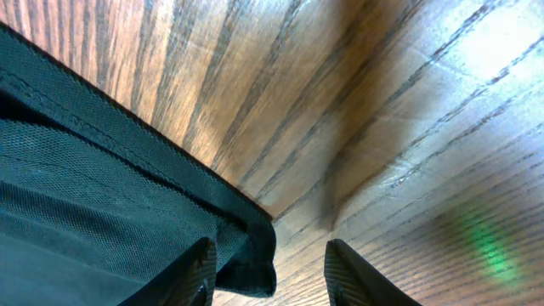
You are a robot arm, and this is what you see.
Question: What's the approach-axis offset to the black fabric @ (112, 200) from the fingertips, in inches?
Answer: 0.7 inches

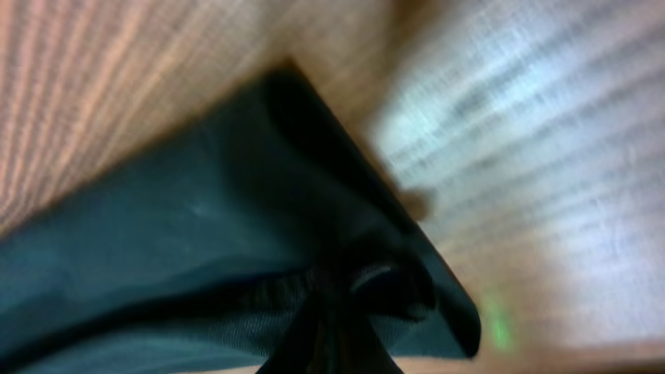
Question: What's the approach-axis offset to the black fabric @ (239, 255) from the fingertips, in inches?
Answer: 1.3 inches

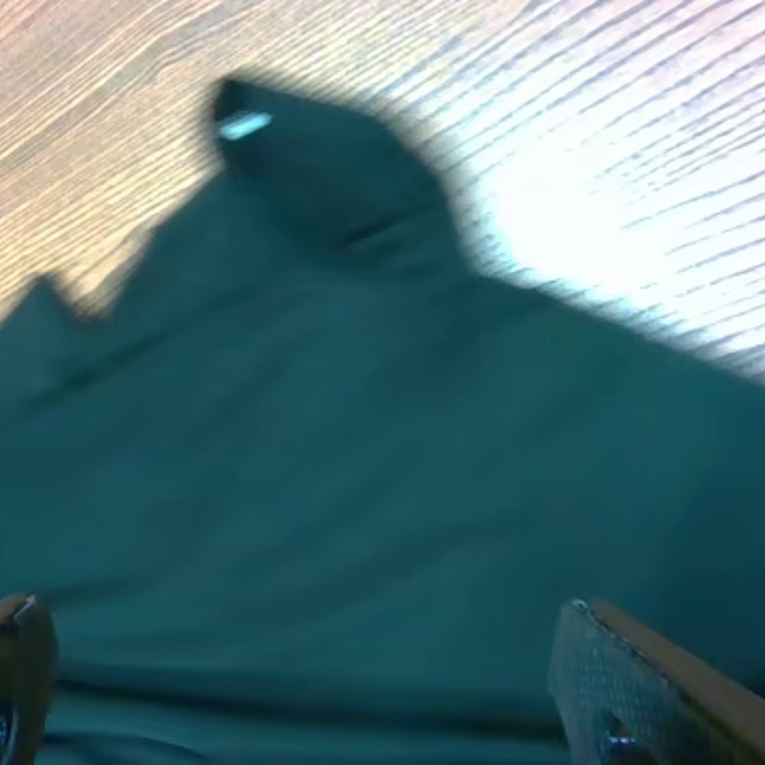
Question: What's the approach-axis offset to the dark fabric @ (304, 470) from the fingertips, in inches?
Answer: 8.5 inches

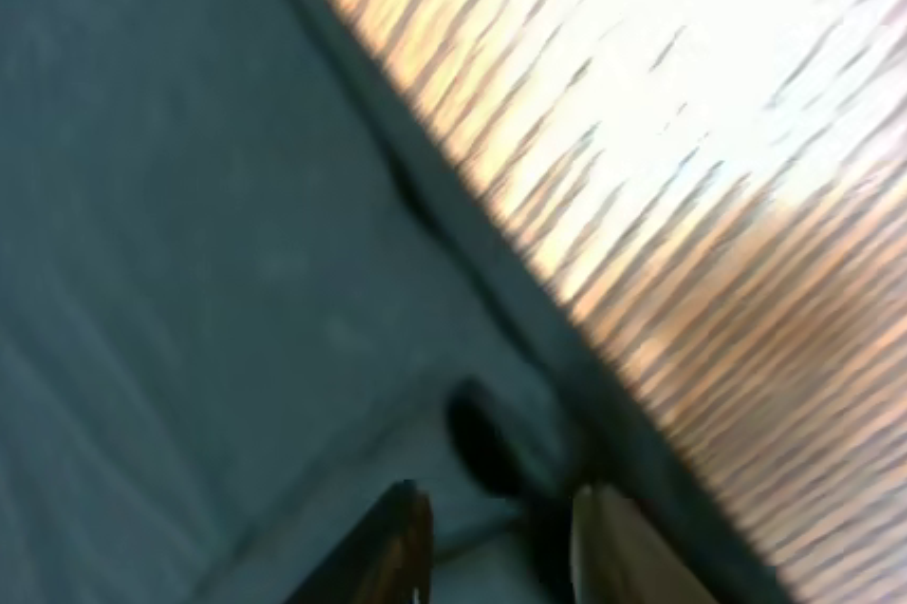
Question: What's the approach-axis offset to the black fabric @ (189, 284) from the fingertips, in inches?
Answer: 3.4 inches

